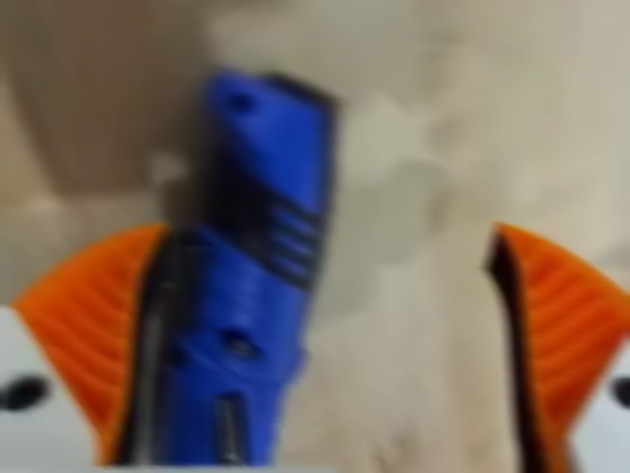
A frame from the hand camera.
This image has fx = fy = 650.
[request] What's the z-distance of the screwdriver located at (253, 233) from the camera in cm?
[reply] 20.6
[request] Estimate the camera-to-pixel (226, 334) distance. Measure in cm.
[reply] 22.1
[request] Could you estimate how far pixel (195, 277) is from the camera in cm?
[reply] 21.7
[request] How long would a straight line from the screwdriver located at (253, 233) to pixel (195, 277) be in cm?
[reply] 2.8
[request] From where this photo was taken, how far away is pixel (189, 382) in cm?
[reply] 23.0
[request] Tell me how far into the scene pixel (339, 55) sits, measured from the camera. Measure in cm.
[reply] 22.4
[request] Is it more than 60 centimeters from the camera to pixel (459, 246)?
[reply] No.
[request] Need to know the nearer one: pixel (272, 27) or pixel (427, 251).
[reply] pixel (272, 27)
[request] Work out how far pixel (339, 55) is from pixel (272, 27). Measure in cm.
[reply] 2.7
